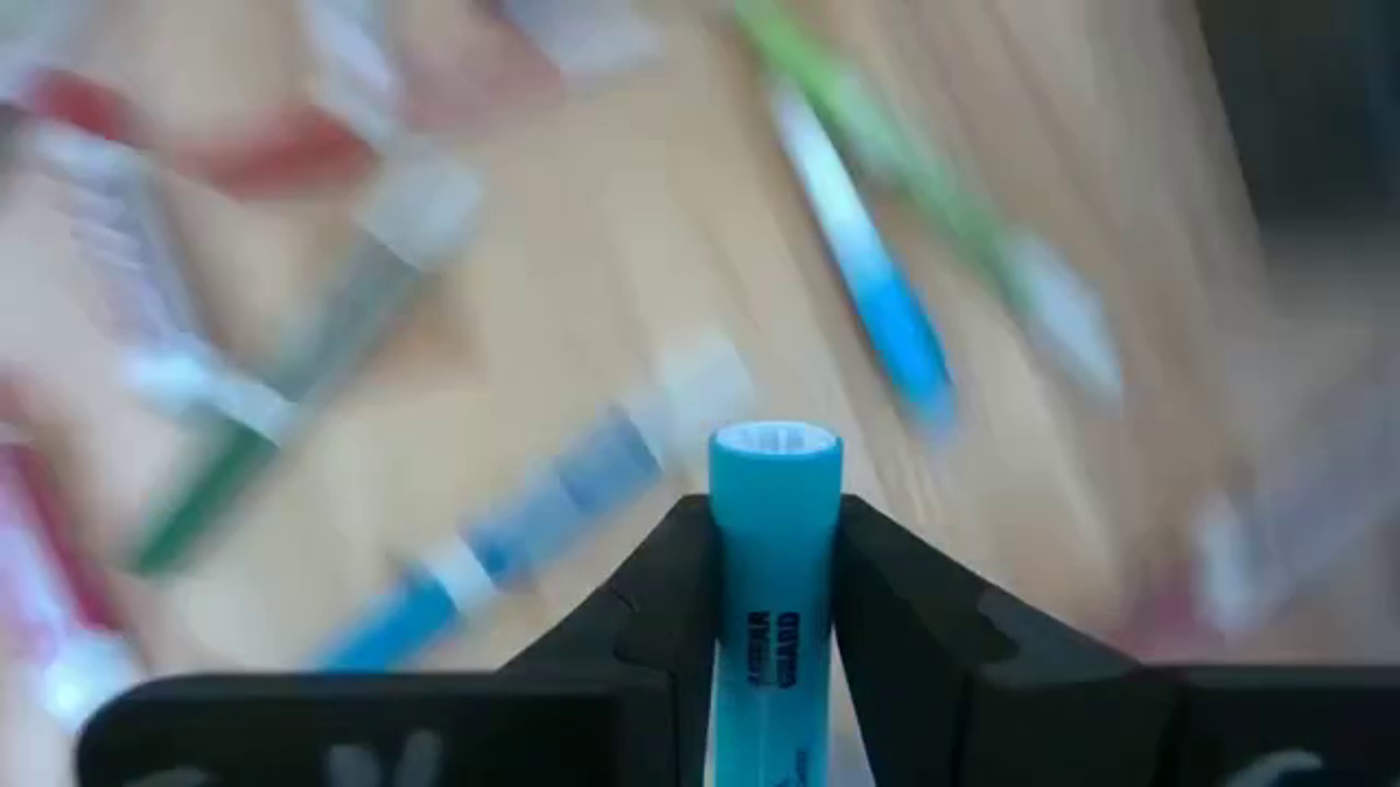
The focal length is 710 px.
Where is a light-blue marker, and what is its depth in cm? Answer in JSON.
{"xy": [906, 342], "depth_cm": 16.8}
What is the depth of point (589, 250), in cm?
19.5
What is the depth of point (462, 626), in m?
0.176
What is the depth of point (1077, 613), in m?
0.161
